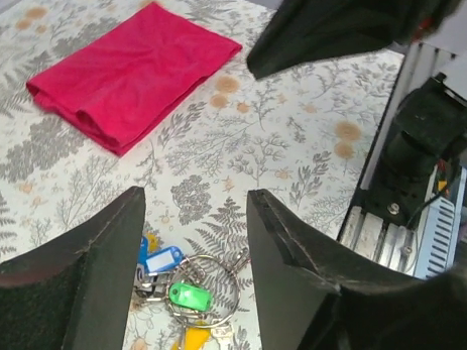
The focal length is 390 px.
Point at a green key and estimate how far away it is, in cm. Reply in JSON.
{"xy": [186, 296], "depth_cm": 42.5}
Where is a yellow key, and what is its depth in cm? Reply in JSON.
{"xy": [197, 338], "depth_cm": 40.8}
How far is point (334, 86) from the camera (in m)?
0.655
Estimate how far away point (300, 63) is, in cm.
21.9
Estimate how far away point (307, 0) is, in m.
0.197
